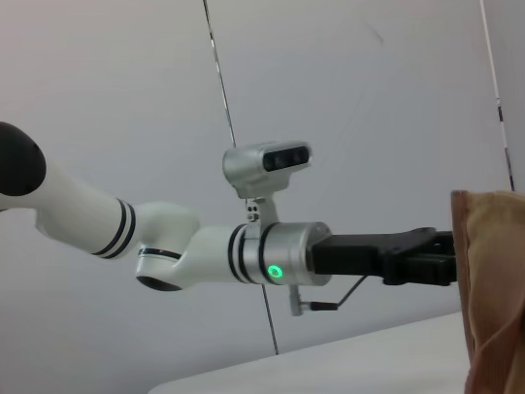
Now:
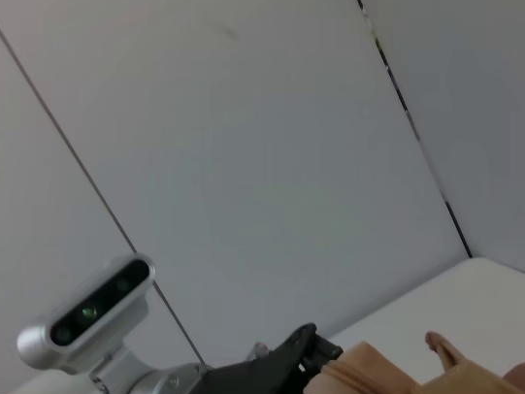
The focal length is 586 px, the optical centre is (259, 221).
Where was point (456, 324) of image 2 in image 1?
hidden
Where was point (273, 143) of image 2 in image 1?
[385, 140]
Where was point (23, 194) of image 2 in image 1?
[173, 117]
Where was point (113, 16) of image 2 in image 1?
[290, 1]
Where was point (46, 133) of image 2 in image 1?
[208, 74]
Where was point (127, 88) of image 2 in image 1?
[283, 59]
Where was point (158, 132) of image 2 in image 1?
[295, 101]
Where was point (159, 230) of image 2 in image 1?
hidden
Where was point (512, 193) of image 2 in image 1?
out of view
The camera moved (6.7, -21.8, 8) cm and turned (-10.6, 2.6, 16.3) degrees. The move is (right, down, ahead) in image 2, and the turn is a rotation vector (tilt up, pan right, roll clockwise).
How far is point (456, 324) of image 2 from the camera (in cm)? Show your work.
In image 1: hidden, so can't triangulate
Estimated depth ~ 69.9 cm
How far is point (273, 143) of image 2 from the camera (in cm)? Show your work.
In image 1: (385, 140)
Lens distortion: small
Without the rotation = (385, 140) rotated by (10.6, -2.6, -16.3) degrees = (319, -3)
Shift in y = -3 - 143 = -146 px
Pixels from centre = -3 - 221 = -224 px
Depth = (focal length * move down - pixels from centre * move ahead) / shift = (586 * (-21.8) - (-224) * 8) / (-146) = (-12774.8 - (-1792)) / (-146) = -10982.8 / (-146) = 75.2 cm
